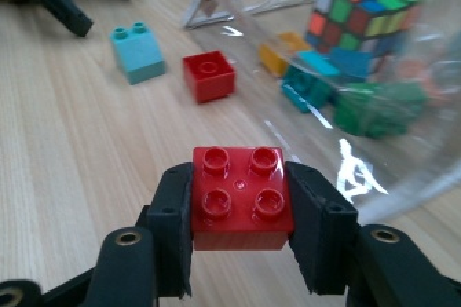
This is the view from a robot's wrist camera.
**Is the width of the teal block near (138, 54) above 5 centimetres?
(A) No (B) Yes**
(A) No

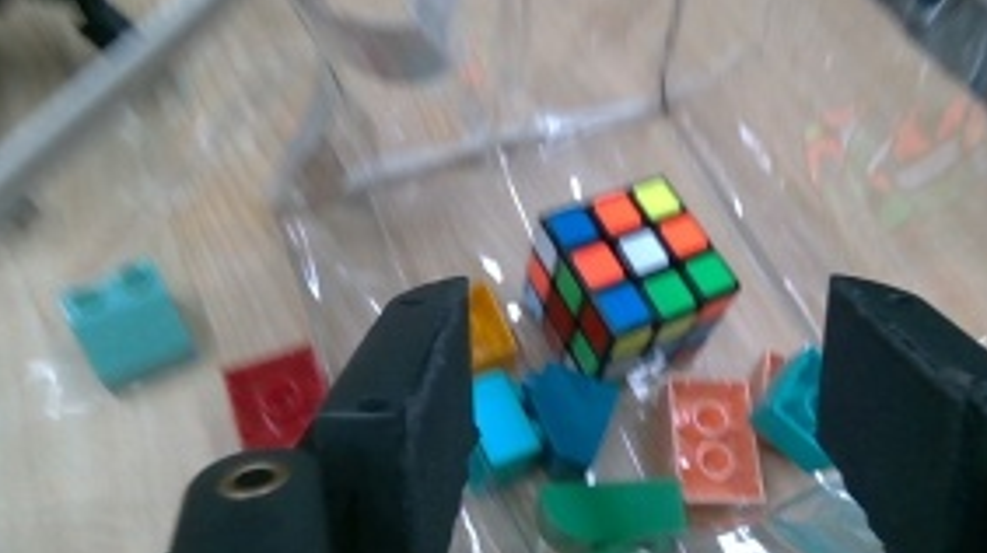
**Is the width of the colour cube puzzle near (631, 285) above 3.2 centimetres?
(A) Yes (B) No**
(A) Yes

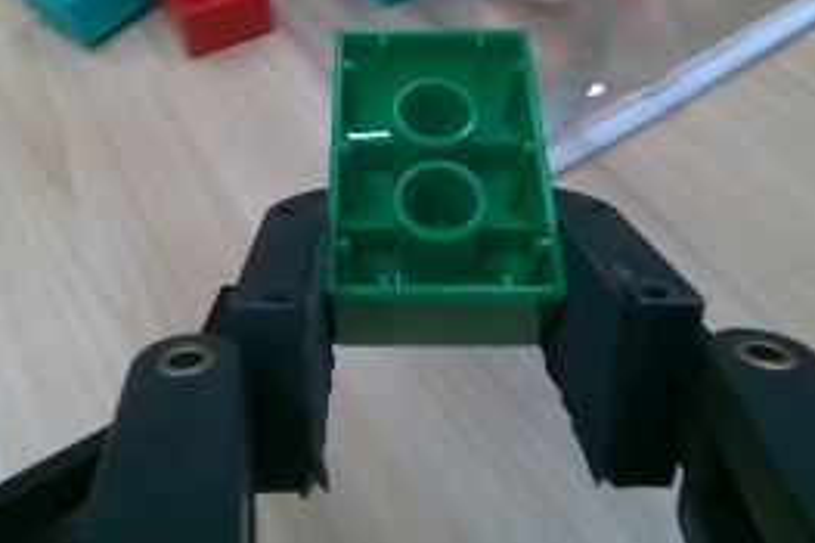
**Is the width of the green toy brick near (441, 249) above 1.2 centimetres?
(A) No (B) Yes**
(B) Yes

